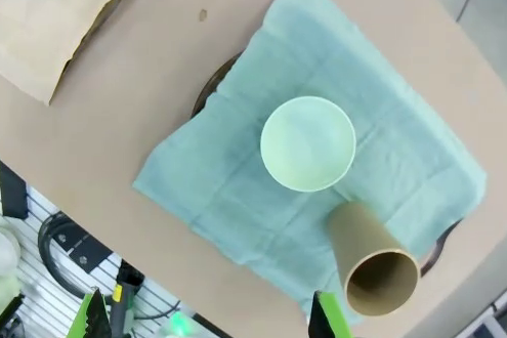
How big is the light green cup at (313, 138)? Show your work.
Physical size ~ 11.3 cm
Edges: (274, 178), (341, 110)
Size in pixels = sqrt((341 - 274)**2 + (178 - 110)**2) = 95 px
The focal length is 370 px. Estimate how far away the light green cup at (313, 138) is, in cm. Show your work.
Distance from the camera = focal length * physical size / size in pixels = 370 * 11.3 / 95 = 44.0 cm
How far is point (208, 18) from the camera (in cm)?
43.2
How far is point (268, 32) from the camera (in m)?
0.407
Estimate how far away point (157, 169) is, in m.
0.485
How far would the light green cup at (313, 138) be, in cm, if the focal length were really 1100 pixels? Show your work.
Distance from the camera = focal length * physical size / size in pixels = 1100 * 11.3 / 95 = 130.8 cm
